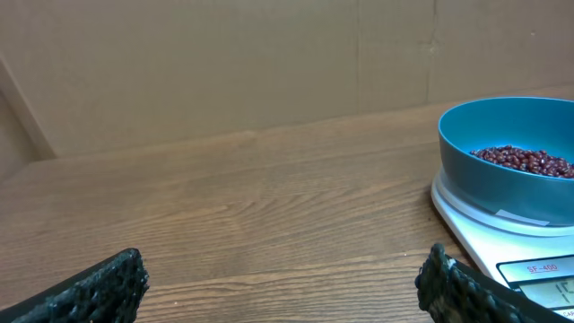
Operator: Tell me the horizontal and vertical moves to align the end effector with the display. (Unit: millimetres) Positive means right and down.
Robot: [+204, +117]
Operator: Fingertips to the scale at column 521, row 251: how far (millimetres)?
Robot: 263
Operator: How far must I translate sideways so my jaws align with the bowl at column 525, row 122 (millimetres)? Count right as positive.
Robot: +274
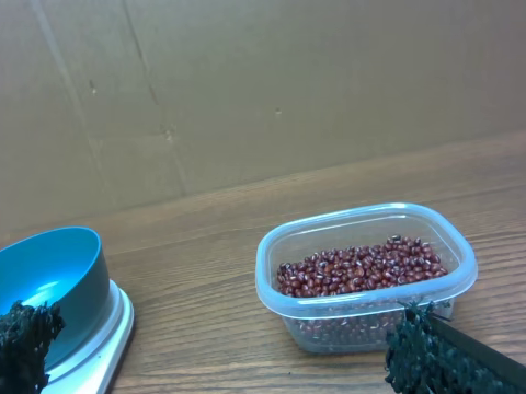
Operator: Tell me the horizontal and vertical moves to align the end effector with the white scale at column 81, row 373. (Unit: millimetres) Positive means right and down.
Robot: [-127, +198]
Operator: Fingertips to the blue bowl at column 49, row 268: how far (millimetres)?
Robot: 371
